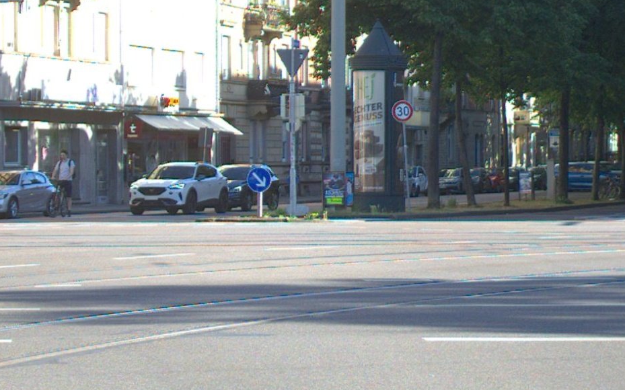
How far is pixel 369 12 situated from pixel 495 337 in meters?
52.9

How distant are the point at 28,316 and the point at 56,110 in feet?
202

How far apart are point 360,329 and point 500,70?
59.1 m

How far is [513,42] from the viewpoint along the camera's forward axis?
243 ft

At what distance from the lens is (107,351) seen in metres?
15.7

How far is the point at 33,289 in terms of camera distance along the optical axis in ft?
73.6

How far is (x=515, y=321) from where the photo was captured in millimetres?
18856

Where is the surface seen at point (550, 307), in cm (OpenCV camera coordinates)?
(206, 97, 1994)

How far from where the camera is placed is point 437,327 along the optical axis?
18003 millimetres

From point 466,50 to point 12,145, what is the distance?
1552 centimetres

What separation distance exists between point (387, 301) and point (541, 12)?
159ft

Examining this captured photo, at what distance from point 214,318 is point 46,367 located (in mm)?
4256

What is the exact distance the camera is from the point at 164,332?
17256 mm

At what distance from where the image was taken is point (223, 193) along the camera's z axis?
220 ft

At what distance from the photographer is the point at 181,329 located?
57.5 ft

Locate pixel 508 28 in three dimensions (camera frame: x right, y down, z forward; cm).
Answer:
(584, -492, 6834)

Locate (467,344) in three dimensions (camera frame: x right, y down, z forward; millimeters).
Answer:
(1121, 1070, 16612)

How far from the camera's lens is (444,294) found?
21525 mm
